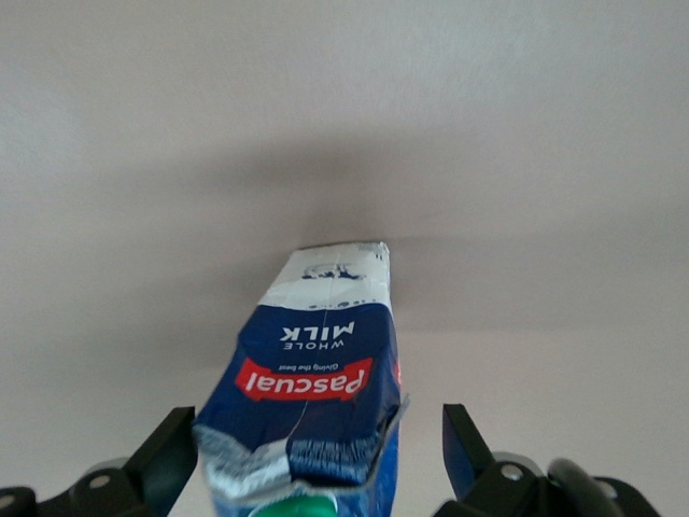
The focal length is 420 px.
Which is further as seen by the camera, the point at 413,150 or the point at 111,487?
the point at 413,150

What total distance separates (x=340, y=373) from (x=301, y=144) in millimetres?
182

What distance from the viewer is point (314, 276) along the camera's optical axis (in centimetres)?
25.6

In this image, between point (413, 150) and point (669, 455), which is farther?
point (669, 455)

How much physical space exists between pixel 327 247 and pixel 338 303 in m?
0.100

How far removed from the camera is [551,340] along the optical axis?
33.6 centimetres

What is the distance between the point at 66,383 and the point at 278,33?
35.5 centimetres

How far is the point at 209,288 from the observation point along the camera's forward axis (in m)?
0.337

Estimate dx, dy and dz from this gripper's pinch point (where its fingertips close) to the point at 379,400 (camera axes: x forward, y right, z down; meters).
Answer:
(-0.016, 0.022, -0.010)

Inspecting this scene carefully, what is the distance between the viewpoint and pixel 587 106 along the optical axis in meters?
0.273

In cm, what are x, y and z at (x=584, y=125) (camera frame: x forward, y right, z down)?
(27.7, 15.9, -9.0)

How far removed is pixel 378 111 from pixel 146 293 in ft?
0.767

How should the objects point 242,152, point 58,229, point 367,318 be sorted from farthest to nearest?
point 58,229 > point 242,152 > point 367,318

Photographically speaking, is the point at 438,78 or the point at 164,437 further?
the point at 438,78

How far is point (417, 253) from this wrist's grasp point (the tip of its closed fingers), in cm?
17.8

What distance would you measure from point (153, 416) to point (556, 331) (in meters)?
0.365

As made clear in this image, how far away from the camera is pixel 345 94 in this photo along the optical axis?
0.916 ft

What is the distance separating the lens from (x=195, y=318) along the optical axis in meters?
0.347

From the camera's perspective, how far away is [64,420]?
395 millimetres

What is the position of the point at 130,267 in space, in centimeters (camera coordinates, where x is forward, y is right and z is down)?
(33.4, -17.4, 0.6)

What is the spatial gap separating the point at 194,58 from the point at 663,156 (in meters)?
0.325

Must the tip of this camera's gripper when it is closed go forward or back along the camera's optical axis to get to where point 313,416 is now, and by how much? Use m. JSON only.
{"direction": "back", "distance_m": 0.021}

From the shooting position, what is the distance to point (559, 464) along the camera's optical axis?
12.9 centimetres

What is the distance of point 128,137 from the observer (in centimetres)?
29.7

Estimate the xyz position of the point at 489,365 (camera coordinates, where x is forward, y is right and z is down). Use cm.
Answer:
(34.8, 11.9, 8.8)

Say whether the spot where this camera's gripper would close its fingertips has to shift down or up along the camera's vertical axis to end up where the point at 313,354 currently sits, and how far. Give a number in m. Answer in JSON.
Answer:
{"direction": "up", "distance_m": 0.019}

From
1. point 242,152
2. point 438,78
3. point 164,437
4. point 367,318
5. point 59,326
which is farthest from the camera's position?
point 59,326
